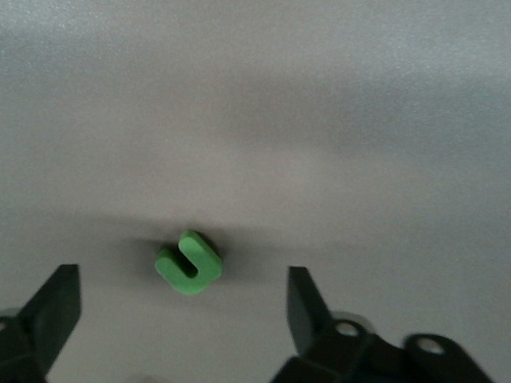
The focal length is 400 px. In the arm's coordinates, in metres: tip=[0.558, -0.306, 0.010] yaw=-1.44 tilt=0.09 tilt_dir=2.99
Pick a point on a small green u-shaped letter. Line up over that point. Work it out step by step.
Small green u-shaped letter: at (187, 278)
Where the gripper would land: (185, 279)
Error right in the image ≈ 0.001 m
Error up in the image ≈ 0.001 m
Image right, in the arm's axes = (cos(yaw), sin(yaw)) = (cos(-1.44), sin(-1.44)) = (0.130, -0.991)
Image up, in the arm's axes = (-sin(yaw), cos(yaw)) = (0.991, 0.130)
Move = error right * image right + error up * image up = 0.001 * (0.130, -0.991) + 0.001 * (0.991, 0.130) = (0.001, -0.001) m
New position = tip + move = (0.558, -0.306) + (0.001, -0.001) = (0.559, -0.307) m
Length of the move = sqrt(0.001^2 + (-0.001)^2) = 0.001 m
Lined up before the move (within 0.02 m)? 0.001 < 0.02, so yes
